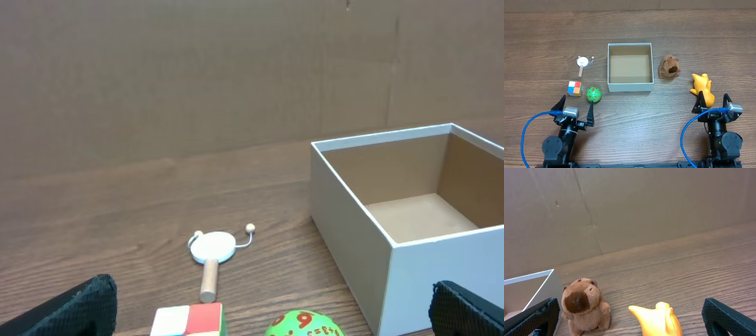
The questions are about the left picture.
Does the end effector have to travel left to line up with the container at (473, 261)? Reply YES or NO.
NO.
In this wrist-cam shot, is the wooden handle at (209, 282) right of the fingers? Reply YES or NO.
NO.
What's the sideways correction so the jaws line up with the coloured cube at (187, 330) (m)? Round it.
Left by 0.06 m.
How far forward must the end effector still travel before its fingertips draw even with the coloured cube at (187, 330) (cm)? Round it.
8 cm.
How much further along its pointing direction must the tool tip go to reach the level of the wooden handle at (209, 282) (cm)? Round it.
16 cm.
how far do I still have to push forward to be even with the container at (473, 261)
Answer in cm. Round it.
11 cm.
